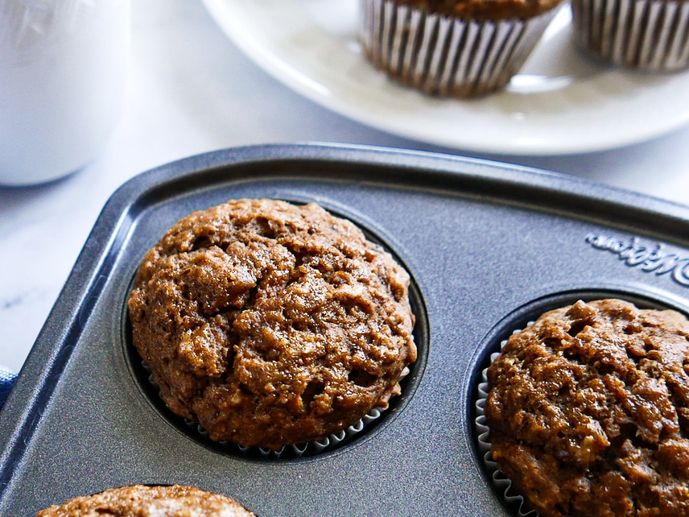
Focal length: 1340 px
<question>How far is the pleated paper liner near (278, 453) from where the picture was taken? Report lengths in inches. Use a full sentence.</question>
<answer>The pleated paper liner near (278, 453) lies at roughly 12.3 in from the camera.</answer>
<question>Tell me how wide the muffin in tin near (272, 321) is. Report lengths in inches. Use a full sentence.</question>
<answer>The width of the muffin in tin near (272, 321) is 2.6 in.</answer>
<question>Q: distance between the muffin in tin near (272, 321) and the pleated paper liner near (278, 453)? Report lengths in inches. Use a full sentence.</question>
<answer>The segment joining the muffin in tin near (272, 321) and the pleated paper liner near (278, 453) has a length of 1.2 in.</answer>
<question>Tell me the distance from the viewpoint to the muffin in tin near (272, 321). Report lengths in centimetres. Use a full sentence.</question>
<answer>The camera is separated from the muffin in tin near (272, 321) by 30.9 cm.</answer>
